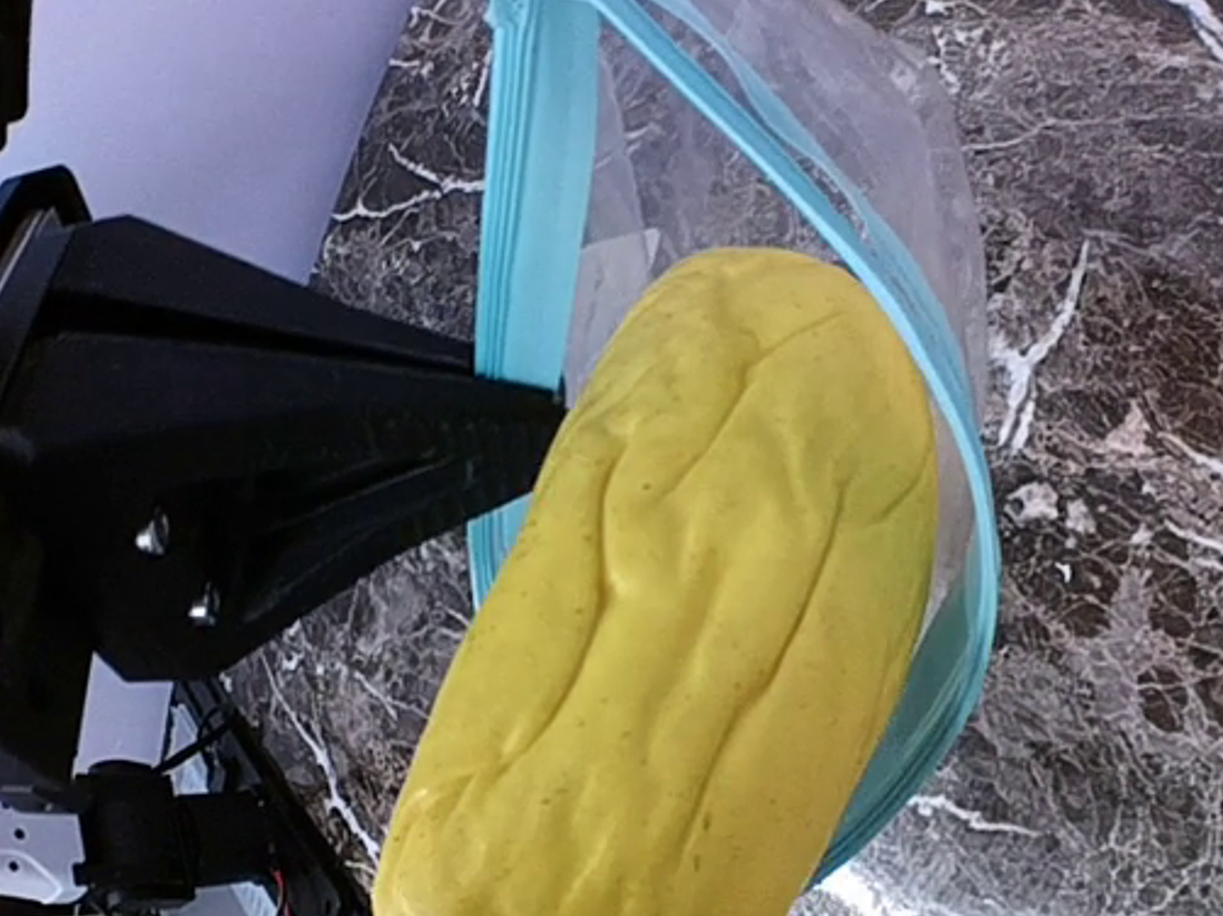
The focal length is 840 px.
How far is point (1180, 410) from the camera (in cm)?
19.2
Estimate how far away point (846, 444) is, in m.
0.086
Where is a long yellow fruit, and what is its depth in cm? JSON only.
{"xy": [673, 690], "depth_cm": 7.8}
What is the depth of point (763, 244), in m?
0.295
